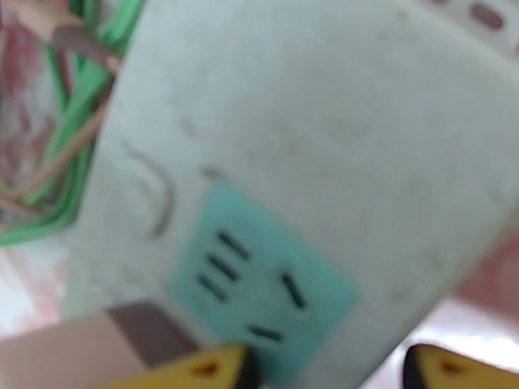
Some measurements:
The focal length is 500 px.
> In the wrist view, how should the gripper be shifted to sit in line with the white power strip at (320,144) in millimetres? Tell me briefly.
Correction is 4 mm to the left and 47 mm up.
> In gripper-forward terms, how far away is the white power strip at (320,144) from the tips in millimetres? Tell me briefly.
11 mm.
